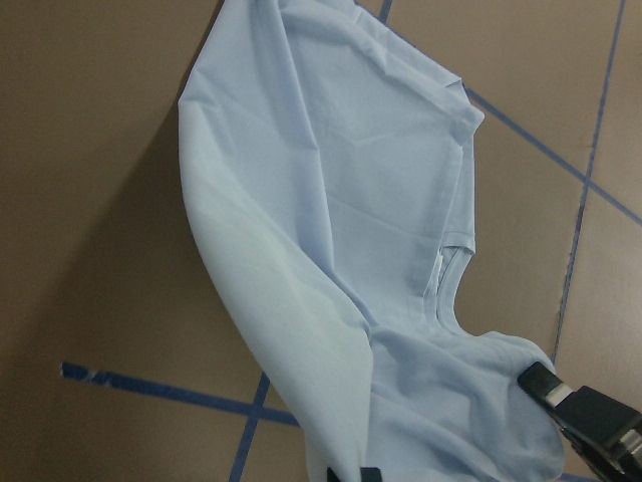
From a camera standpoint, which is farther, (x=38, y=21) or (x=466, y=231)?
(x=466, y=231)

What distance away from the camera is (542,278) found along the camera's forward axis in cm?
61.6

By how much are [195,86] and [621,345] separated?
0.70m

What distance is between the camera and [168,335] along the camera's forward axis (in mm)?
373

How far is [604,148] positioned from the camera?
70.0 cm

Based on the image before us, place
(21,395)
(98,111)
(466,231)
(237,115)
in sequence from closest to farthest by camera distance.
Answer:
(21,395)
(98,111)
(237,115)
(466,231)

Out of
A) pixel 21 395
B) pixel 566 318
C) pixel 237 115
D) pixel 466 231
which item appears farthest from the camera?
pixel 566 318

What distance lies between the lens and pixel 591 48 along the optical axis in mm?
692

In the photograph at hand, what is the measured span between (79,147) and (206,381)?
208 mm

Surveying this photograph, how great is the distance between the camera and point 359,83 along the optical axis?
1.514 feet

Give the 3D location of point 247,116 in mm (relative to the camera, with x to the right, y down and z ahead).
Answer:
(-64, -109, 401)

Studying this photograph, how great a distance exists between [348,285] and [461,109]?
9.82 inches

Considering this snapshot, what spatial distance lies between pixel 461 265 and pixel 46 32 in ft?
1.44

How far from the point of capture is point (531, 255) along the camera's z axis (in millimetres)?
607

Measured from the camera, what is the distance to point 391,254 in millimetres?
475

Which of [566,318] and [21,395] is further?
[566,318]

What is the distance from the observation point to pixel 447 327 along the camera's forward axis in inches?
19.81

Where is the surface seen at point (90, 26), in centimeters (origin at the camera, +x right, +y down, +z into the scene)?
(-17.4, -16.4, 35.1)

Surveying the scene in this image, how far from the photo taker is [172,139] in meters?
0.38

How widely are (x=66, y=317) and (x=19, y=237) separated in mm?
65

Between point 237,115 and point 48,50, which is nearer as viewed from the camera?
point 48,50

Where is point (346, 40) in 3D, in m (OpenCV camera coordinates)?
(0.024, -0.195, 0.448)

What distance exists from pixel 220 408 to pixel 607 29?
30.59 inches
